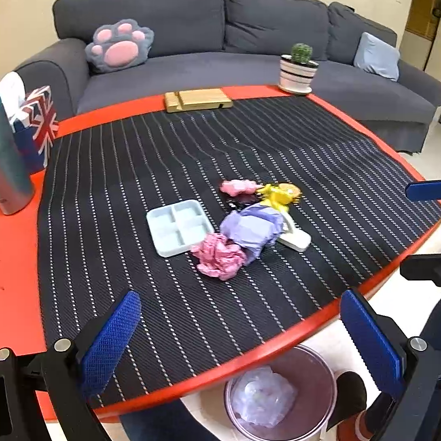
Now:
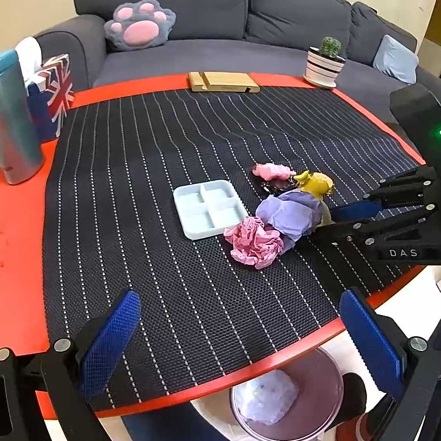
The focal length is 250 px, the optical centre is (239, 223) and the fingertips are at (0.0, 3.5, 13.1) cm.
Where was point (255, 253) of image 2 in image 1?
[218, 266]
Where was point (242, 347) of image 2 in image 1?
[210, 351]
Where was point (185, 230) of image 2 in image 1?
[157, 249]
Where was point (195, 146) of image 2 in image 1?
[167, 169]
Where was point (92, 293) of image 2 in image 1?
[81, 309]
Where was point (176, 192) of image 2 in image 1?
[149, 214]
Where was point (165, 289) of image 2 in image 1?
[142, 303]
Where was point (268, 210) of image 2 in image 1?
[229, 226]
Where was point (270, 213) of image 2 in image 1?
[230, 229]
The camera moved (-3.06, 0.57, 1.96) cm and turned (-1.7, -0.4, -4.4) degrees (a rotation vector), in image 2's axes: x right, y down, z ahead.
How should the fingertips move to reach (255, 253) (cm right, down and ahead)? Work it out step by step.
In image 1: (218, 266)
Lens distortion: small
Without the rotation = (218, 266) rotated by (1.7, 0.4, 4.4) degrees = (217, 257)
Disparity in x = 217 - 255 = -38 px
Pixels from centre = 217 - 239 = -22 px
Depth = (focal length * move right - pixels from centre * move ahead) / disparity = (250 * (-3.06) - (-22) * 1.96) / (-38) = (-765 - (-43.12)) / (-38) = -721.88 / (-38) = 19.0 cm
Right of the camera = (x - centre x) * depth / focal length = (255 - 239) * 19.0 / 250 = 1.2 cm
Down from the camera = (y - centre y) * depth / focal length = (253 - 223) * 19.0 / 250 = 2.3 cm
Offset = (right, down, depth) - fingertips = (1.2, 2.3, 19.0) - (0.0, 3.5, 13.1) = (1.2, -1.2, 5.9) cm
Between the fingers? no
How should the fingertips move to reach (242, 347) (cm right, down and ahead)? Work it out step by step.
In image 1: (210, 351)
Lens distortion: too large to triangulate
Estimated depth: about 15.8 cm
Right of the camera: about 0.2 cm
Down from the camera: about 8.6 cm
Offset = (right, down, depth) - fingertips = (0.2, 8.6, 15.8) - (0.0, 3.5, 13.1) = (0.2, 5.1, 2.7) cm
Between the fingers? no
